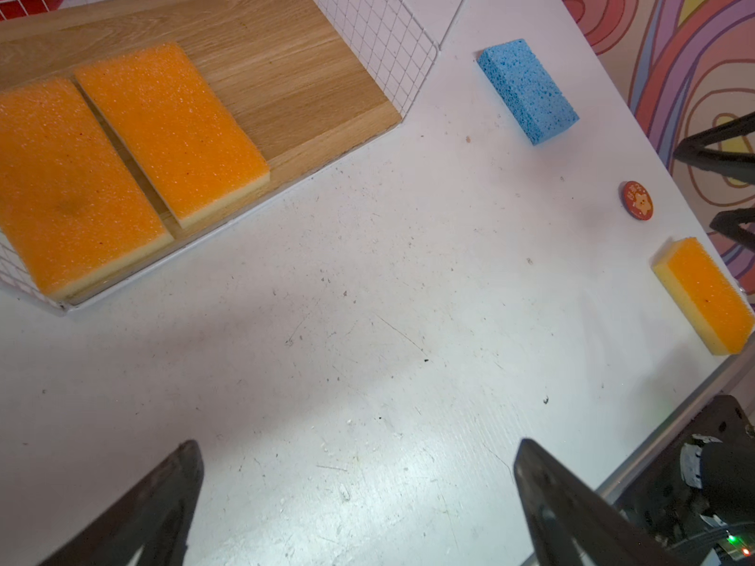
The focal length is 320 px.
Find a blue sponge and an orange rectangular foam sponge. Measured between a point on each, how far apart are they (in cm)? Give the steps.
Blue sponge: pixel (545, 115), depth ≈ 36.8 cm
Orange rectangular foam sponge: pixel (201, 162), depth ≈ 21.1 cm
Gap across the image ≈ 33.9 cm
Depth gap = 36.8 − 21.1 = 15.7 cm
Distance = √(gap across the image² + depth gap²) = √(33.9² + 15.7²) = 37.4 cm
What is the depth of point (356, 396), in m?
0.23
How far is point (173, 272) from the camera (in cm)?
21.8
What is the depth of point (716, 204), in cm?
45.9
